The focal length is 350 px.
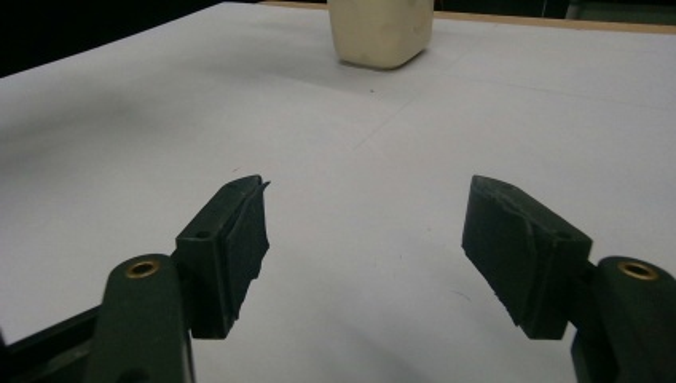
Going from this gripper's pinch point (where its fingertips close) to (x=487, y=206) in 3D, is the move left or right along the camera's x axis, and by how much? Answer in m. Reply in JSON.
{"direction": "right", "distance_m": 0.030}

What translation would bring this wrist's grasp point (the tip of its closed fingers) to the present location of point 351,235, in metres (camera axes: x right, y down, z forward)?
(-0.002, 0.016, 0.065)

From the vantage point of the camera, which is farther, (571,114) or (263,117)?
(263,117)

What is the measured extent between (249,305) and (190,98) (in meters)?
0.250

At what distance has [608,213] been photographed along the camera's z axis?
0.168m

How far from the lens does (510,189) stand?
91 mm

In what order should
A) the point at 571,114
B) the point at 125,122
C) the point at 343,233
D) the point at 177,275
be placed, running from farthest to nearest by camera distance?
the point at 125,122, the point at 571,114, the point at 343,233, the point at 177,275

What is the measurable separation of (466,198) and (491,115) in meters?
0.093

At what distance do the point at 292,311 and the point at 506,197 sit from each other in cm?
10.1

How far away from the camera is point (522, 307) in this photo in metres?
0.077

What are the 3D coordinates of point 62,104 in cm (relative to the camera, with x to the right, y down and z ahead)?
(-28.8, -9.1, 36.1)

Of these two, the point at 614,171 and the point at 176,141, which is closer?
the point at 614,171

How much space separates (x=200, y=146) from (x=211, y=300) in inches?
8.49

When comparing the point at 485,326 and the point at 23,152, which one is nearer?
the point at 485,326

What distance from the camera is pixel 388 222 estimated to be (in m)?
0.182

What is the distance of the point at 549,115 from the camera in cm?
23.8

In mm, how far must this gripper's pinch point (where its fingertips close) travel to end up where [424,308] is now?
58

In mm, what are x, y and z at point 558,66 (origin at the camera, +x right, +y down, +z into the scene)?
(189, -107, 293)

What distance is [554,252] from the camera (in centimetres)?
6.9

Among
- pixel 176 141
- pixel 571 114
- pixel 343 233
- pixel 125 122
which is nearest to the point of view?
pixel 343 233

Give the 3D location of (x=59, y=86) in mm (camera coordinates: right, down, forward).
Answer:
(-323, -121, 400)

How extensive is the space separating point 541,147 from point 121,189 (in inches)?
10.75

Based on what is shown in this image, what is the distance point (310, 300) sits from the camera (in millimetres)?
152

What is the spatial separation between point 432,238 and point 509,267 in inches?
3.48

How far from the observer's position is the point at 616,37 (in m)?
0.325

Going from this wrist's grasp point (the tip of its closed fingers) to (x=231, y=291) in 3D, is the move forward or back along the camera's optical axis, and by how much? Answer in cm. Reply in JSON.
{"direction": "back", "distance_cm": 3.8}

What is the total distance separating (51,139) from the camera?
0.984ft
